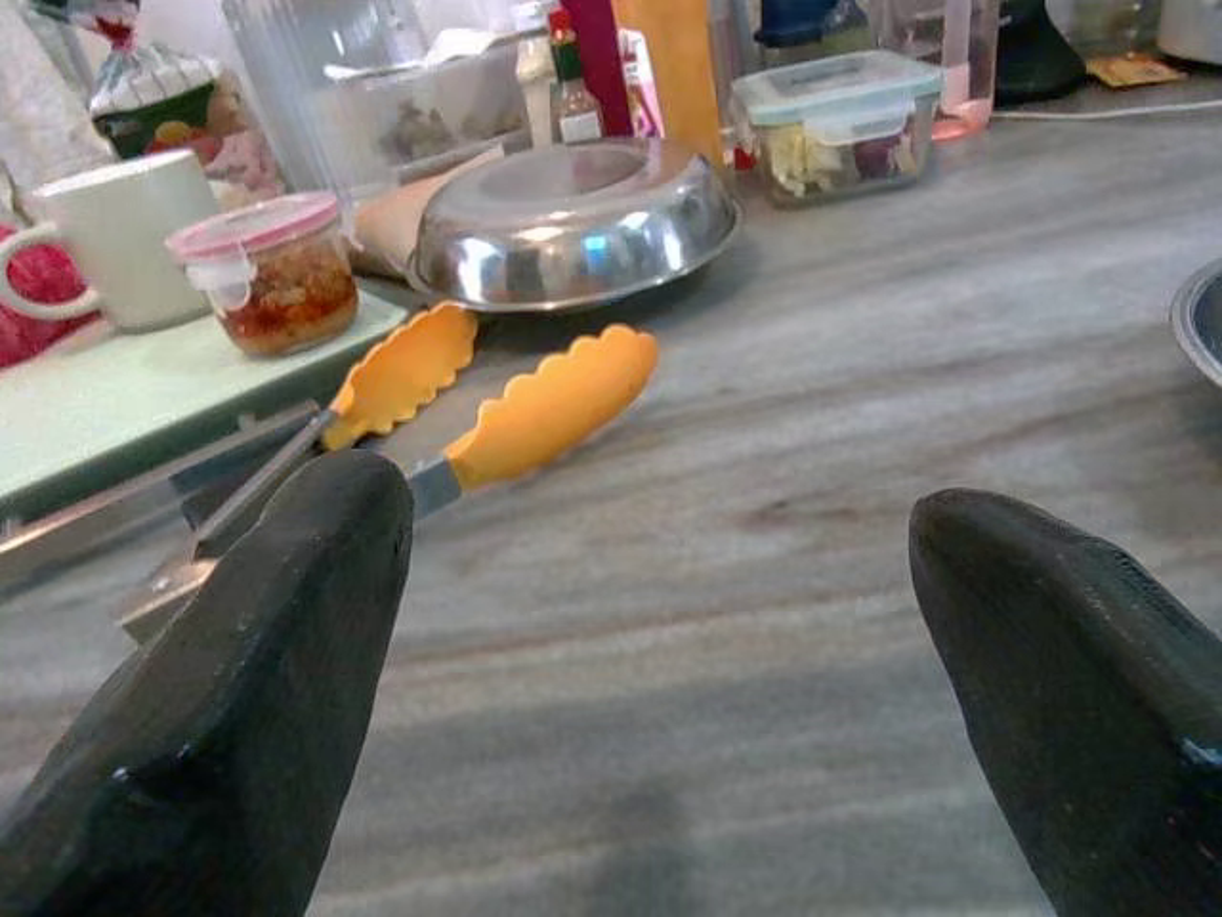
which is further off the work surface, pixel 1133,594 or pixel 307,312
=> It's pixel 1133,594.
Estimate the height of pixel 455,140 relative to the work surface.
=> Its height is 4.5 centimeters.
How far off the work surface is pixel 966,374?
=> It's 0.0 centimeters up.
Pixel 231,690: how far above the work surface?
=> Its height is 10.0 centimeters.
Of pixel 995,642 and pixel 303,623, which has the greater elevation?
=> It's pixel 303,623.
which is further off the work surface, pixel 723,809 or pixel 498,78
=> It's pixel 498,78.
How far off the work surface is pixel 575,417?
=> It's 1.8 centimeters up.
